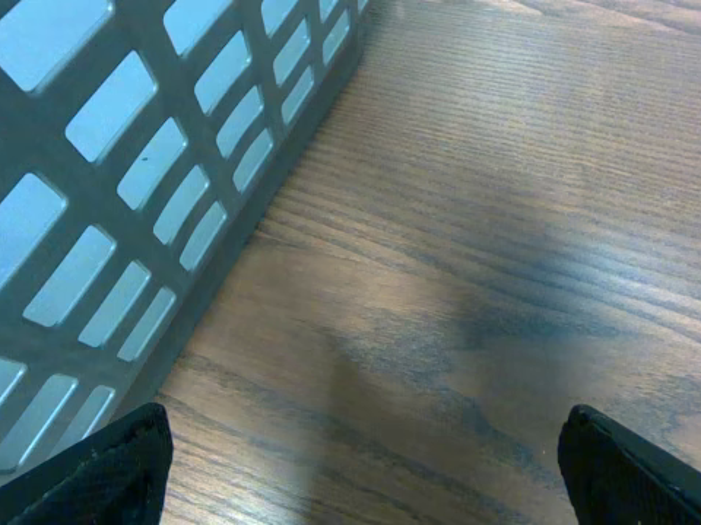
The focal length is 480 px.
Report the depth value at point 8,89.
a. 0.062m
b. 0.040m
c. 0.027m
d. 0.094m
d
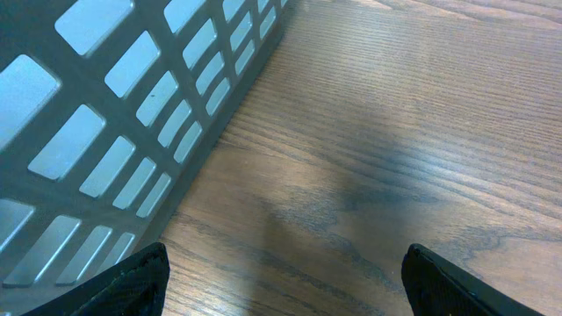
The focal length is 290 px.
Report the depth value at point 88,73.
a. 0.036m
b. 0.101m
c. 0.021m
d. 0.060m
b
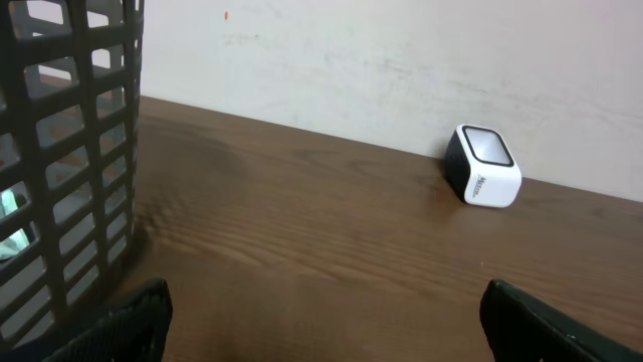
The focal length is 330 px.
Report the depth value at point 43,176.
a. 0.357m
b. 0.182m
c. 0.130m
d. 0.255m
c
